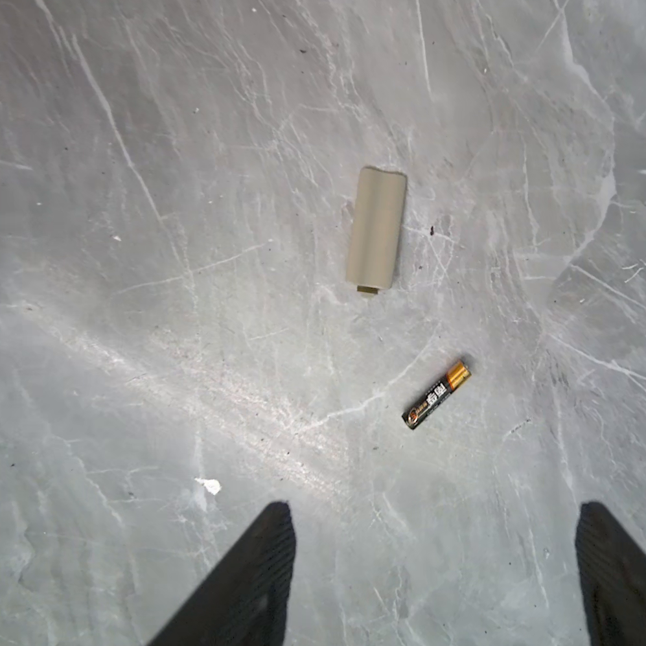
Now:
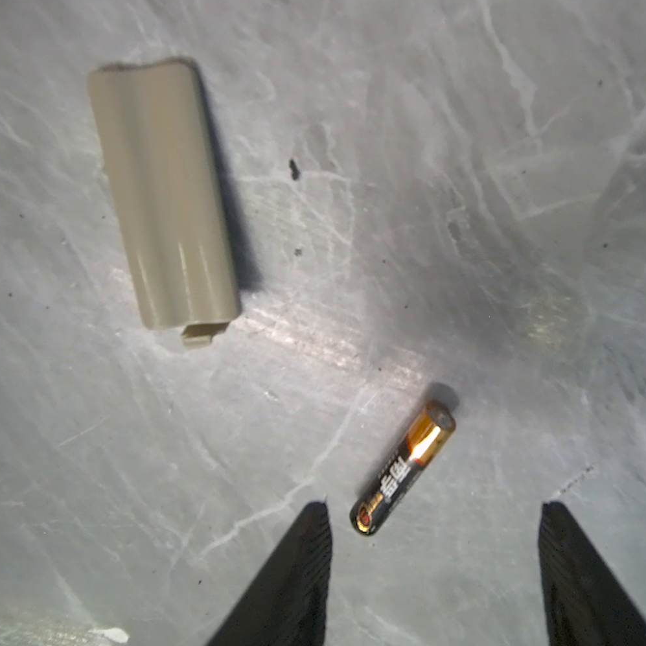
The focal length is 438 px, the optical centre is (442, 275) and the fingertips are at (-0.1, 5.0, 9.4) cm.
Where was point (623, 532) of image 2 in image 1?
[538, 466]
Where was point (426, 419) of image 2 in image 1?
[460, 365]
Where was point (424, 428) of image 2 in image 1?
[458, 369]
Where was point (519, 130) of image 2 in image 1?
[529, 241]
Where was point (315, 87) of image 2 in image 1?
[452, 201]
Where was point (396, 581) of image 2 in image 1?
[406, 476]
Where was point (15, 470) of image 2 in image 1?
[214, 349]
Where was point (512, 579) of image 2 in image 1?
[473, 488]
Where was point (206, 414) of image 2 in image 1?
[341, 340]
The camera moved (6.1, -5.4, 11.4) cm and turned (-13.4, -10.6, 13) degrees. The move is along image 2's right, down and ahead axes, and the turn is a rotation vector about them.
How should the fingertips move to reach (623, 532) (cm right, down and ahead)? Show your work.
Same point in image 1: (538, 466)
Lens distortion: small
Without the rotation = (538, 466) rotated by (13.4, 10.6, -13) degrees = (648, 328)
Parallax in y = 328 - 532 = -204 px
Pixels from centre = 328 - 275 = 53 px
Depth = (focal length * move down - pixels from centre * move ahead) / parallax = (438 * (-5.4) - 53 * 11.4) / (-204) = (-2365.2 - 604.2) / (-204) = -2969.4 / (-204) = 14.6 cm
Right of the camera ~ 6.1 cm
Down from the camera ~ 8.0 cm
Offset = (right, down, depth) - fingertips = (6.1, 8.0, 14.6) - (-0.1, 5.0, 9.4) = (6.2, 3.0, 5.2) cm
Between the fingers? no
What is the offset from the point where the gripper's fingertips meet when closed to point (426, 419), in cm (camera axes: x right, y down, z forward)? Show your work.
Same point in image 1: (460, 365)
Lens distortion: small
Without the rotation = (460, 365) rotated by (13.4, 10.6, -13) degrees = (550, 247)
Parallax in y = 247 - 419 = -172 px
Pixels from centre = 247 - 275 = -28 px
Depth = (focal length * move down - pixels from centre * move ahead) / parallax = (438 * (-5.4) - (-28) * 11.4) / (-172) = (-2365.2 - (-319.2)) / (-172) = -2046 / (-172) = 11.9 cm
Right of the camera ~ -0.4 cm
Down from the camera ~ 3.7 cm
Offset = (right, down, depth) - fingertips = (-0.4, 3.7, 11.9) - (-0.1, 5.0, 9.4) = (-0.3, -1.3, 2.5) cm
Between the fingers? no
